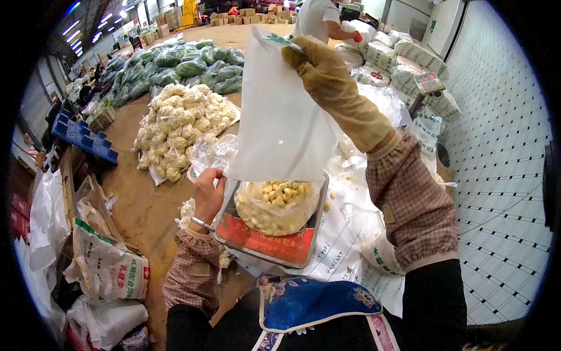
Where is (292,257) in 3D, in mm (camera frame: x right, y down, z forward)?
(24, 194, 466)

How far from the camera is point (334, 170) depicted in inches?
28.57

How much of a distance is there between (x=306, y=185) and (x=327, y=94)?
34.0 centimetres

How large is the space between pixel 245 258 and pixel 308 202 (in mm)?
851

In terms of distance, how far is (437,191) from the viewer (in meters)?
0.171

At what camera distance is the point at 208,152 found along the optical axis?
3.475 feet

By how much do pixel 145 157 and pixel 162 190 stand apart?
1.586 ft

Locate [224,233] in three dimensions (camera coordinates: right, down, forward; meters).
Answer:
(-0.169, 0.135, 0.486)

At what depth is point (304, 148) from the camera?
1.034 ft

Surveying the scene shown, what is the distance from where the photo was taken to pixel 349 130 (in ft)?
0.649

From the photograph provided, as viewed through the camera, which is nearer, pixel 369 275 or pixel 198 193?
pixel 198 193

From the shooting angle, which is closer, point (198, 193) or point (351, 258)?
point (198, 193)

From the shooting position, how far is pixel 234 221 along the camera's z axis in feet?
1.669

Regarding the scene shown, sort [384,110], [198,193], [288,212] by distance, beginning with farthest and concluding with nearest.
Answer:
1. [384,110]
2. [288,212]
3. [198,193]

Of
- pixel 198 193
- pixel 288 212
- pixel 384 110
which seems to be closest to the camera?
pixel 198 193

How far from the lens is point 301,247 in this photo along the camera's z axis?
1.585 ft

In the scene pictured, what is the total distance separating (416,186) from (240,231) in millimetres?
445

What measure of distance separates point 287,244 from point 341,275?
22.7 cm

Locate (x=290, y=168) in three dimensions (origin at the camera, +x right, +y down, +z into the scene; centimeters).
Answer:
(1.4, -3.4, 35.0)

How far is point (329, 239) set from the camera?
0.586 metres

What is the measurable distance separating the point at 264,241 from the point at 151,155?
1534 millimetres

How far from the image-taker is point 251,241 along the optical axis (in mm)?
482
